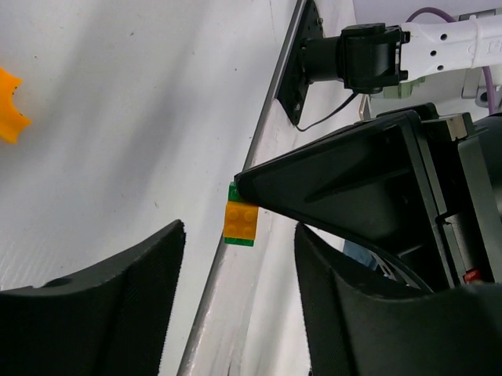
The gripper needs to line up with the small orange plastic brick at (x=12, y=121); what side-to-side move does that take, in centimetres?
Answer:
12 to the left
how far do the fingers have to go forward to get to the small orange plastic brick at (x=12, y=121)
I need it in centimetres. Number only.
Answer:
5
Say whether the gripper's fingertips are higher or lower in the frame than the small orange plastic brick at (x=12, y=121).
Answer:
lower
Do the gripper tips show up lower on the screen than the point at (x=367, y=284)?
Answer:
no
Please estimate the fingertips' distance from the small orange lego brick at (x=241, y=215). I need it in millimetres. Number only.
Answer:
6
